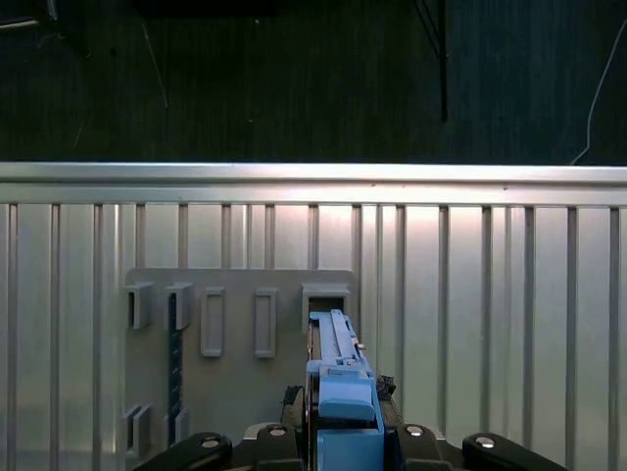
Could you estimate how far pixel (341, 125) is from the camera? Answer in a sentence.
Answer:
The camera is separated from pixel (341, 125) by 116.1 cm.
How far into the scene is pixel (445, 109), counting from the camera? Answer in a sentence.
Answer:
Pixel (445, 109) sits 116.1 cm from the camera.
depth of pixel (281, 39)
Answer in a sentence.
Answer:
Relative to the camera, pixel (281, 39) sits at a depth of 116.4 cm.
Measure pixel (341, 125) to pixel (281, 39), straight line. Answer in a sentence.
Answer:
A straight line from pixel (341, 125) to pixel (281, 39) would be 31.7 cm long.
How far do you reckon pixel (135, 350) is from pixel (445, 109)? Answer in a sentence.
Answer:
The 3D distance between pixel (135, 350) and pixel (445, 109) comes to 110.2 cm.
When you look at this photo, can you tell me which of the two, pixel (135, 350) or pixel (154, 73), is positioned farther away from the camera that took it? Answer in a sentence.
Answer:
Between pixel (135, 350) and pixel (154, 73), the object deeper in the scene is pixel (154, 73).
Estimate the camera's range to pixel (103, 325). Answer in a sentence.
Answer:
Looking through the camera, pixel (103, 325) is about 35.3 cm away.
